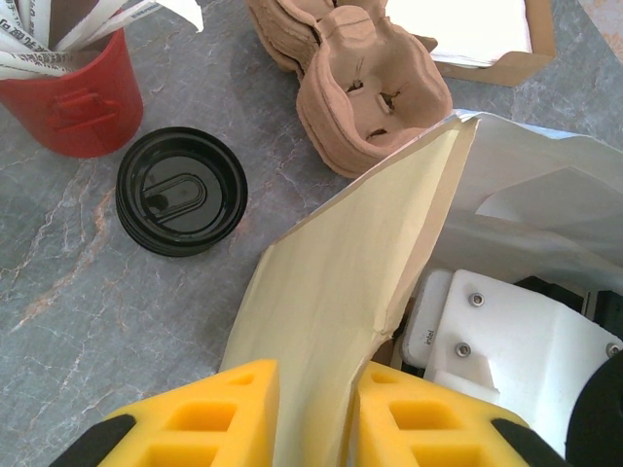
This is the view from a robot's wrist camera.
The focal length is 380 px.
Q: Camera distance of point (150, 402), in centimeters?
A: That's 6.9 cm.
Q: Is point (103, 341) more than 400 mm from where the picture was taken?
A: No
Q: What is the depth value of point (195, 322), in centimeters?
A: I'd say 31.2 cm.
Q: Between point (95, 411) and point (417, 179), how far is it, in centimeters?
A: Approximately 30.4 cm.
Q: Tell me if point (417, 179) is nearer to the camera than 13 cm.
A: Yes
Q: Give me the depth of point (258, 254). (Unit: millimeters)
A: Looks like 336 mm.
